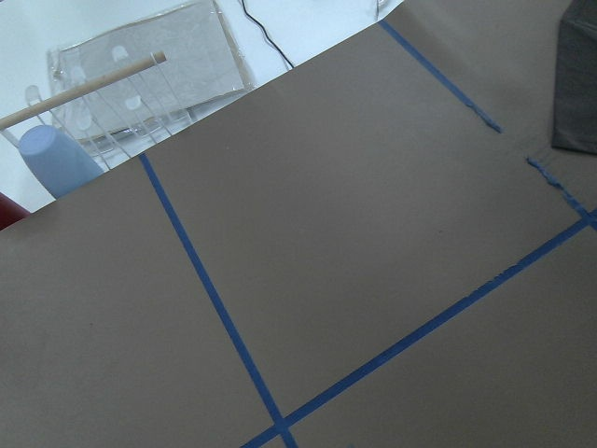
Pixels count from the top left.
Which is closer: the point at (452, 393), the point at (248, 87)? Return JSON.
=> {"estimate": "point at (452, 393)"}
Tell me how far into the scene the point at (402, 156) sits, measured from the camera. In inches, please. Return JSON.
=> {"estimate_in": 21.7}
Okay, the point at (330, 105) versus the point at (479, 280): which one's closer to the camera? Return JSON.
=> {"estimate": "point at (479, 280)"}
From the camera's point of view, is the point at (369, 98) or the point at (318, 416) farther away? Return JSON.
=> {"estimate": "point at (369, 98)"}
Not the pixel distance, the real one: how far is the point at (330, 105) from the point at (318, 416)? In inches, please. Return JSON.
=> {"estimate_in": 15.5}
